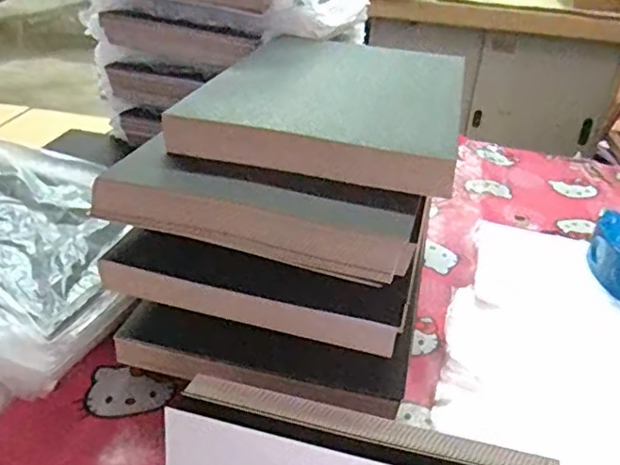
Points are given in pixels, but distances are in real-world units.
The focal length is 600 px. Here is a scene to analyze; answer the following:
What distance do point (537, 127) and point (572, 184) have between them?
115.6 cm

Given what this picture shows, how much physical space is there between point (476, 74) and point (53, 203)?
1.73 metres

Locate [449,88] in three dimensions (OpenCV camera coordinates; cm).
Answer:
(15.0, -15.4, 64.1)

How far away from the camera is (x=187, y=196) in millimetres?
485

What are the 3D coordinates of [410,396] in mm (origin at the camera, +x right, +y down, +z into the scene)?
(97, 160, 581)

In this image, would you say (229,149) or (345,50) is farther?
(345,50)

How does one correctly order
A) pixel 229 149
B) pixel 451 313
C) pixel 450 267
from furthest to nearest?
pixel 450 267 > pixel 451 313 > pixel 229 149

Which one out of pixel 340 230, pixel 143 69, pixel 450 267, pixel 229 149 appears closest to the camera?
pixel 340 230

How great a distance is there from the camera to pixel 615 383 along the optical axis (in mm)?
608

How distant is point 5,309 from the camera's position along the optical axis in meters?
0.50

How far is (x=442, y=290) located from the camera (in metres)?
0.75

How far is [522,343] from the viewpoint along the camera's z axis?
0.65 meters

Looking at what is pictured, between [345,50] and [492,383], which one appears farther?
[345,50]

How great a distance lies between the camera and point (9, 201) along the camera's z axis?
668mm

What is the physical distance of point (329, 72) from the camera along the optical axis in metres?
0.68

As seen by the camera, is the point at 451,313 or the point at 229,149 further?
the point at 451,313

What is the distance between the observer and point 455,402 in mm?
572

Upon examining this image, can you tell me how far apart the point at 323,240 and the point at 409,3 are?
1.62 metres

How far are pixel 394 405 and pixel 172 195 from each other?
0.25 metres

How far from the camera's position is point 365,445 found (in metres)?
0.39

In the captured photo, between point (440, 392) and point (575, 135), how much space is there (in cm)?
175.6

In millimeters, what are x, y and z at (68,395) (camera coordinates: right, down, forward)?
(-220, 149, 546)

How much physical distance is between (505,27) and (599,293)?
1.43 m
